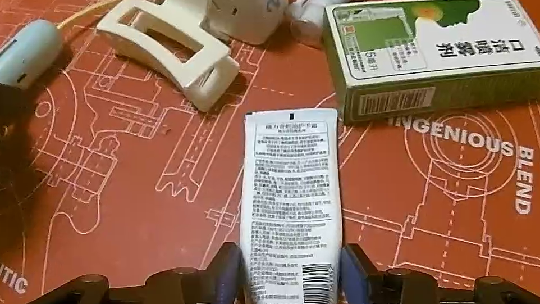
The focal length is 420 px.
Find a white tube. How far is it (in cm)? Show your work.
Pixel: (291, 216)
Opposite edges: (240, 239), (341, 239)
Apparent span = 341 − 240 = 101 px
Real span ≈ 3.6 cm
Depth = focal length × real span ÷ apparent span = 420 × 3.6 ÷ 101 = 15.0 cm
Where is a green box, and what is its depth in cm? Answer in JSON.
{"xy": [419, 54], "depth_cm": 18.6}
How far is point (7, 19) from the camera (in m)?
0.28
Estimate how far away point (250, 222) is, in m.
0.15
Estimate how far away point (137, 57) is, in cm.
22.5
